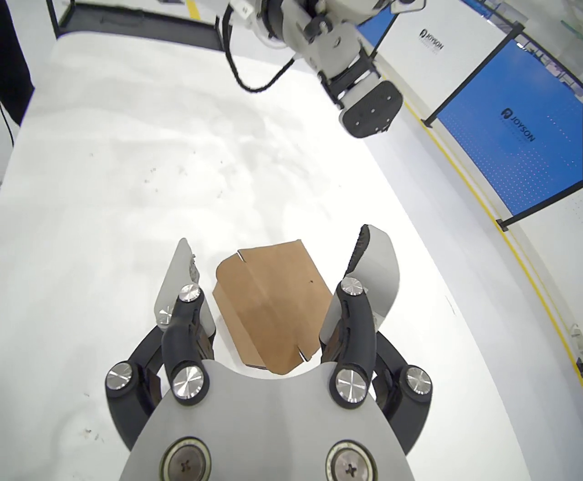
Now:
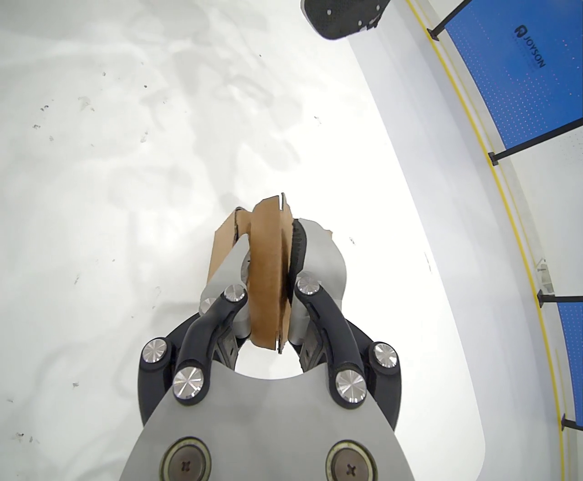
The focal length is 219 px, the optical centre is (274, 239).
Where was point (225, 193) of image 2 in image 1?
[275, 239]
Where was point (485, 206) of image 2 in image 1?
[503, 270]
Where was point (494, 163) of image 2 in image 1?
[504, 229]
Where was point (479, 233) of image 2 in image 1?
[503, 299]
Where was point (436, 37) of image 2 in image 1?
[430, 125]
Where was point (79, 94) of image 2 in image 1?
[178, 166]
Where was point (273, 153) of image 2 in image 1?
[309, 212]
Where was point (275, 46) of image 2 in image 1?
[309, 139]
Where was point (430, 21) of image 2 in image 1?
[422, 113]
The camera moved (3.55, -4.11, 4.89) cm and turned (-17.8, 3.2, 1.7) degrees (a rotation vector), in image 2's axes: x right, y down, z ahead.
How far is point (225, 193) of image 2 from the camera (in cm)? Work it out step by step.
Match in image 1: (275, 239)
Lens distortion: small
With the camera's turn undone = (275, 239) rotated by (17.8, -3.2, -1.7) degrees = (261, 169)
Shift in x = 261 - 225 = 36 px
Pixels from centre = 261 - 274 = -13 px
Depth = (focal length * move right - pixels from centre * move ahead) / shift = (219 * 3.55 - (-13) * 4.89) / 36 = (777.45 - (-63.57)) / 36 = 841.02 / 36 = 23.4 cm
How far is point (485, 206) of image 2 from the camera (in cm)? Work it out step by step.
Match in image 1: (503, 270)
Lens distortion: too large to triangulate
Estimated depth ~ 163.2 cm
